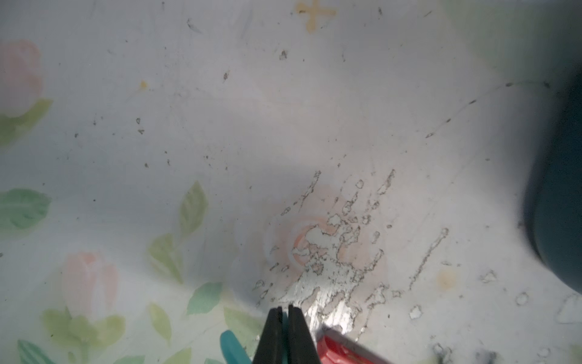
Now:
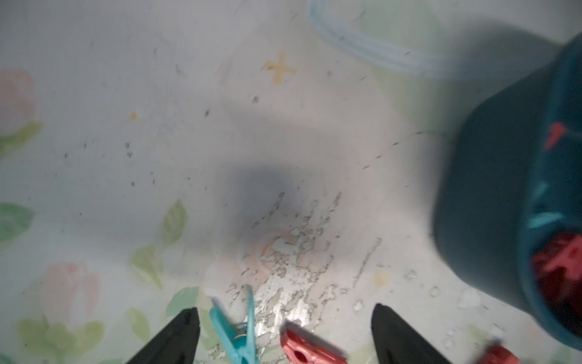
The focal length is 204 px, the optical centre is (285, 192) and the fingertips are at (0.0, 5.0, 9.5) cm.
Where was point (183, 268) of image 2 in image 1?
[204, 261]
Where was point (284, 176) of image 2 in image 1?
[320, 151]
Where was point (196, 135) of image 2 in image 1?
[214, 104]
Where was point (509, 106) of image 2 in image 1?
out of view
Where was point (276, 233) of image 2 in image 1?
[311, 222]
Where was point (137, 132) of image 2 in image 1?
[148, 105]
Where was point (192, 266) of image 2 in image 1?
[214, 259]
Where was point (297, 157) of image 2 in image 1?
[337, 126]
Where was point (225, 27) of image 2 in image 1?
out of view
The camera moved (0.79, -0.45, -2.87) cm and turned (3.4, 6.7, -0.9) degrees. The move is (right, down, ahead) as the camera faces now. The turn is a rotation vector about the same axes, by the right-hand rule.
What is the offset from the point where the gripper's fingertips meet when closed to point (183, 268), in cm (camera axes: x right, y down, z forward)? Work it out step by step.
Same point in image 1: (204, 261)
Lens distortion: small
Corrected for the turn = (204, 261) rotated by (-3.4, -6.7, 0.9) degrees = (171, 278)
Parallax in x = 171 − 183 = -12 px
Pixels from centre = 171 − 285 = -114 px
Depth = (focal length × move right − pixels from centre × move ahead) ÷ parallax = (204 × 0.79 − (-114) × (-2.87)) ÷ (-12) = (161.16 − 327.18) ÷ (-12) = -166.02 ÷ (-12) = 13.8 cm
Right of the camera ≈ -6.8 cm
Down from the camera ≈ 4.8 cm
Offset = (right, down, depth) − fingertips = (-6.8, 4.8, 13.8) − (0.0, 5.0, 9.5) = (-6.8, -0.2, 4.3) cm
Between the fingers? no
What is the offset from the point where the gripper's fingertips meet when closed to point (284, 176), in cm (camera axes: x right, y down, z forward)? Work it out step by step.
Same point in image 1: (320, 151)
Lens distortion: small
Corrected for the turn = (320, 151) rotated by (-3.4, -6.7, 0.9) degrees = (296, 164)
Parallax in x = 296 − 284 = 12 px
Pixels from centre = 296 − 285 = 11 px
Depth = (focal length × move right − pixels from centre × move ahead) ÷ parallax = (204 × 0.79 − 11 × (-2.87)) ÷ 12 = (161.16 − (-31.57)) ÷ 12 = 192.73 ÷ 12 = 16.1 cm
Right of the camera = (x − centre x) × depth ÷ focal length = (284 − 285) × 16.1 ÷ 204 = -0.1 cm
Down from the camera = (y − centre y) × depth ÷ focal length = (176 − 192) × 16.1 ÷ 204 = -1.3 cm
Offset = (right, down, depth) − fingertips = (-0.1, -1.3, 16.1) − (0.0, 5.0, 9.5) = (-0.1, -6.3, 6.6) cm
Between the fingers? no
